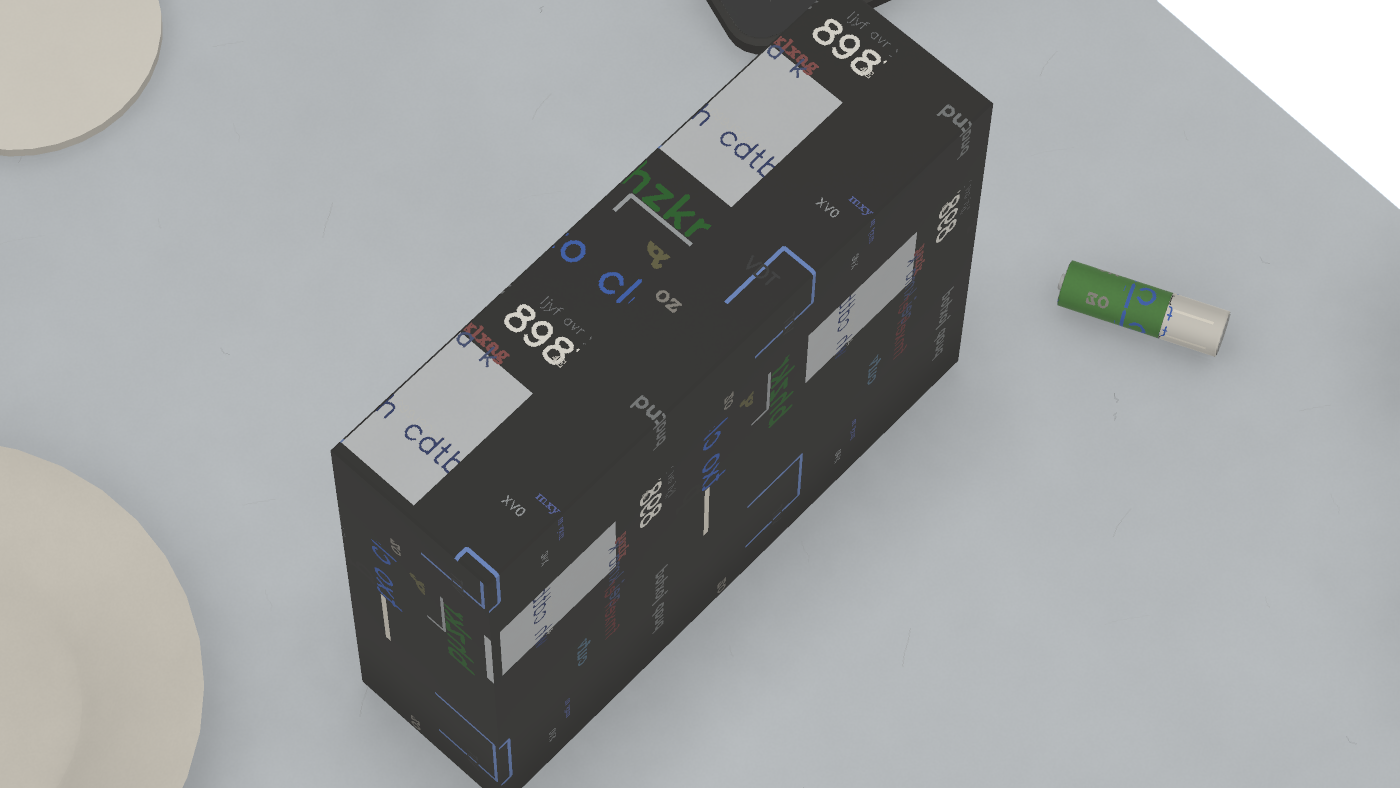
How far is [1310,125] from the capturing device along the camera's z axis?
1404 mm

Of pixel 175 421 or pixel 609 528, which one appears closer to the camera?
pixel 609 528

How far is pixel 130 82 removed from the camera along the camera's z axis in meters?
1.401

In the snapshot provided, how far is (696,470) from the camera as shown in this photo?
123.7 centimetres

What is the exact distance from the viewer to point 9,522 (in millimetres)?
1327

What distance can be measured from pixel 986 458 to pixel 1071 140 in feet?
0.368

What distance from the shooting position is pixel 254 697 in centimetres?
131.5

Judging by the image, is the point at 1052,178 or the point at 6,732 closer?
the point at 6,732

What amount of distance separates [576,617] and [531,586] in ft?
0.162

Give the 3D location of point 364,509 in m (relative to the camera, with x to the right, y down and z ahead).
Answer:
(-0.088, 0.030, 1.195)

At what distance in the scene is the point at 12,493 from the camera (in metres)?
1.329

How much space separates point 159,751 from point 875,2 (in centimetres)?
32.8

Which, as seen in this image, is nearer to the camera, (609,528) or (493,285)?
(609,528)

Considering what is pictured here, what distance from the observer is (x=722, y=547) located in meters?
1.302

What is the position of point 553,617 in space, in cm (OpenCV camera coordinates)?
(-3.9, 6.0, 122.3)

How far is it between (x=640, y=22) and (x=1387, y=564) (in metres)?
0.286

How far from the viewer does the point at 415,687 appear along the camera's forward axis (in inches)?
50.39

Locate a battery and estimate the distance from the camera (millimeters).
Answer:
(1143,308), 1360 millimeters
